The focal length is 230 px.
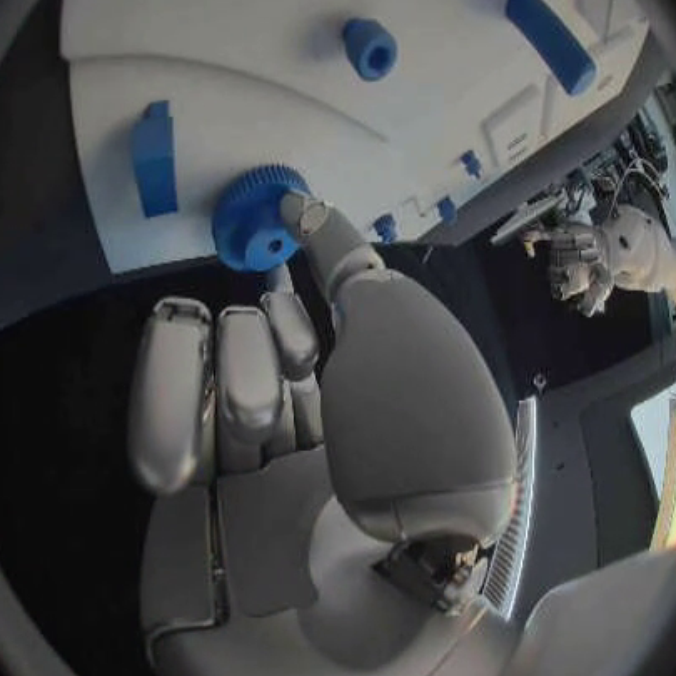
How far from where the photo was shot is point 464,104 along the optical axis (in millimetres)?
96

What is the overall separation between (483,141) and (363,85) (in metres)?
0.150

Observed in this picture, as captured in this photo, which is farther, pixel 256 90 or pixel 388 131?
pixel 388 131

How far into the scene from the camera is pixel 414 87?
0.232 ft

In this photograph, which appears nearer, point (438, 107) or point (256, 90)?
point (256, 90)

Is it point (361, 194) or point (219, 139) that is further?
point (361, 194)

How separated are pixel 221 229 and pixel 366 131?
0.277 ft

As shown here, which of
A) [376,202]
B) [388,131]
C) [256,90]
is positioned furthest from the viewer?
[376,202]

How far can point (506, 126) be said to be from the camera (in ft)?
0.376

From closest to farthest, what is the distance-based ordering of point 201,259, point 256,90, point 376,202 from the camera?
point 256,90 → point 201,259 → point 376,202

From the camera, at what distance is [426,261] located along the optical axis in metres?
1.291

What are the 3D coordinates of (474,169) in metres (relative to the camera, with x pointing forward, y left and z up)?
(0.153, -0.121, 0.115)

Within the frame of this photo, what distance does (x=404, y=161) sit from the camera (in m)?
0.136

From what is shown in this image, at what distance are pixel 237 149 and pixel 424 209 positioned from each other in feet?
0.748

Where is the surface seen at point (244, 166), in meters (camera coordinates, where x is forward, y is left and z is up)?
(0.086, 0.043, 0.063)

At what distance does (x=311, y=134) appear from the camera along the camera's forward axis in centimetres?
8.7

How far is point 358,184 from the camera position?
142 millimetres

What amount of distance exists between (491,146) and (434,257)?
1.369 metres

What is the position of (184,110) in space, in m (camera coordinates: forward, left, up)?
(0.049, 0.052, 0.060)

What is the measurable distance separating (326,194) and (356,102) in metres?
0.069

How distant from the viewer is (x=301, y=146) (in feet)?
0.300

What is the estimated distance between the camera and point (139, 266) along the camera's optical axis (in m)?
0.100

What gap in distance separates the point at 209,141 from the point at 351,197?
0.110 meters
